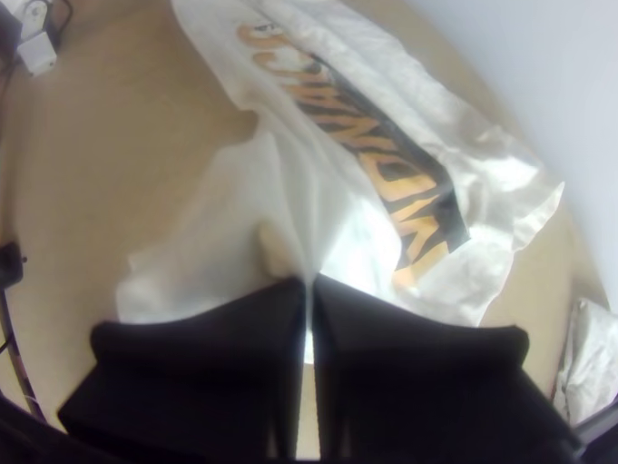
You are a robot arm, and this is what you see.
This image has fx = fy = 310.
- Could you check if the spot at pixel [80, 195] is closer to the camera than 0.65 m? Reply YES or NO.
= YES
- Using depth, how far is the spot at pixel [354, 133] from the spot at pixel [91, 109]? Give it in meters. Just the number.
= 0.322
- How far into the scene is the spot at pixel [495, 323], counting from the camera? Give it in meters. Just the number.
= 0.298
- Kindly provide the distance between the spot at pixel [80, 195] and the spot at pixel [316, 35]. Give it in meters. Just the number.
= 0.353
